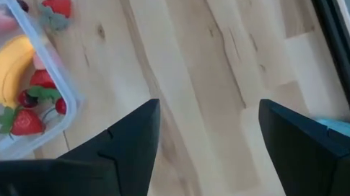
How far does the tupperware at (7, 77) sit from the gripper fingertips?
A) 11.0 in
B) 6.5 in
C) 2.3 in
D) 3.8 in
A) 11.0 in
